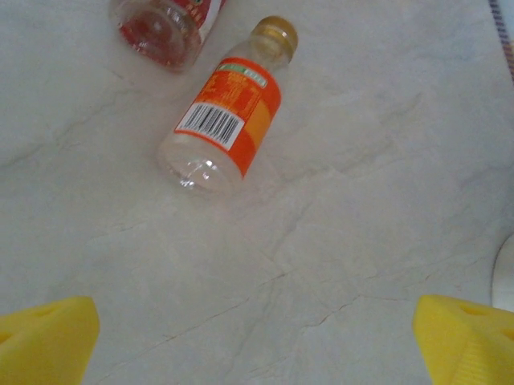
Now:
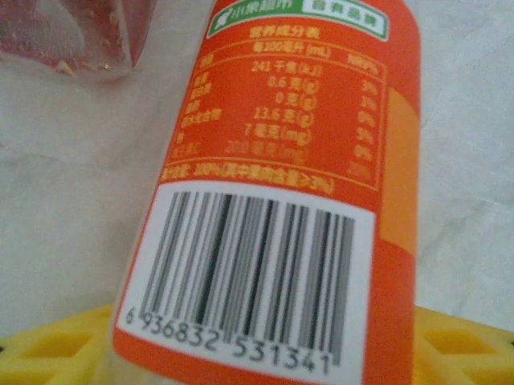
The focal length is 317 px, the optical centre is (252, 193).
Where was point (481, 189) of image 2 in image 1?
[330, 161]
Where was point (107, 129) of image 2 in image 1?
[172, 89]
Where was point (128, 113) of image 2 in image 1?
[181, 86]
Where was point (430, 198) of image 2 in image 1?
[304, 156]
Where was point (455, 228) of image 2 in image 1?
[314, 173]
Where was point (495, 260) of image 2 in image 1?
[332, 193]
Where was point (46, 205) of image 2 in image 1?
[145, 110]
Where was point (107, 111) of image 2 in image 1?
[173, 83]
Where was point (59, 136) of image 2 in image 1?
[154, 87]
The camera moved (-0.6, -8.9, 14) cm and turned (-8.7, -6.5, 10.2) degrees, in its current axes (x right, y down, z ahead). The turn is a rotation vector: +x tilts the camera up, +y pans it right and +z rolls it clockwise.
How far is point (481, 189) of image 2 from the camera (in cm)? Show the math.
In image 1: (330, 161)
Lens distortion: small
Corrected for the turn = (330, 161) rotated by (8.7, 6.5, -10.2) degrees = (360, 92)
Parallax in x = 360 - 481 = -121 px
Pixels from centre = 360 - 252 = 108 px
Depth = (focal length × move right - pixels from centre × move ahead) / parallax = (317 × (-0.6) - 108 × 14) / (-121) = (-190.2 - 1512) / (-121) = -1702.2 / (-121) = 14.1 cm
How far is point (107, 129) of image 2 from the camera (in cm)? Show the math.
In image 1: (172, 89)
Lens distortion: small
Corrected for the turn = (172, 89) rotated by (8.7, 6.5, -10.2) degrees = (184, 50)
Parallax in y = 50 - 129 = -79 px
Pixels from centre = 50 - 193 = -143 px
Depth = (focal length × move down - pixels from centre × move ahead) / parallax = (317 × (-8.9) - (-143) × 14) / (-79) = (-2821.3 - (-2002)) / (-79) = -819.3 / (-79) = 10.4 cm
